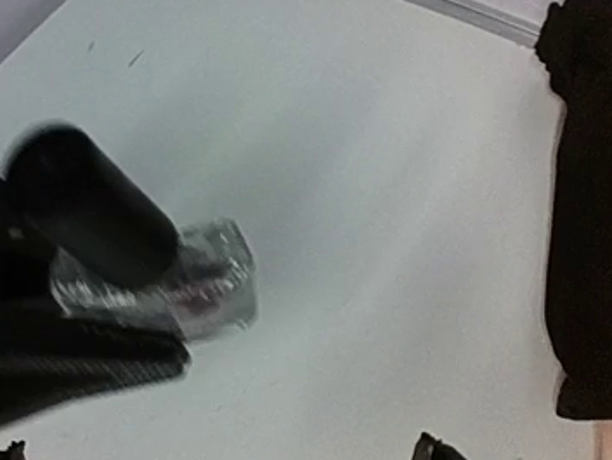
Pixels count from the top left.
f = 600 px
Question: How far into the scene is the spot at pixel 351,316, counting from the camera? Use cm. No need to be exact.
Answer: Its depth is about 41 centimeters.

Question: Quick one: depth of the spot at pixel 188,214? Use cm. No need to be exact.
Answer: 47 centimeters.

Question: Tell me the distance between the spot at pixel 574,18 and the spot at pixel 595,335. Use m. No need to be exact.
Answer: Approximately 0.23 meters.

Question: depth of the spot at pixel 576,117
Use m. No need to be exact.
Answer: The depth is 0.41 meters.

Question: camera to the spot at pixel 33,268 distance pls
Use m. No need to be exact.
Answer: The depth is 0.12 meters.

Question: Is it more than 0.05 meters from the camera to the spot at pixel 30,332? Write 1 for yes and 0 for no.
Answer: 1

